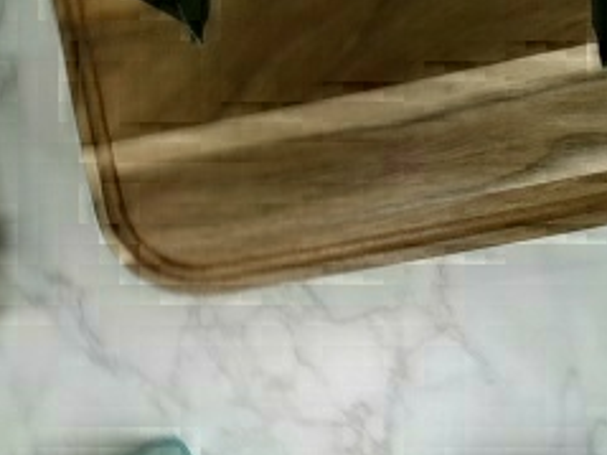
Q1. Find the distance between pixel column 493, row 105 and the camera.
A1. approx. 40.4 cm

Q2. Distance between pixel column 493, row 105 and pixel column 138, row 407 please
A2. approx. 24.2 cm

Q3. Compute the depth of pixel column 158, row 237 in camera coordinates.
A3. approx. 40.2 cm

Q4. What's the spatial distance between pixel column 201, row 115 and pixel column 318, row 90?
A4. approx. 6.2 cm

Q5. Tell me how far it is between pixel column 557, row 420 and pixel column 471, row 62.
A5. approx. 18.6 cm

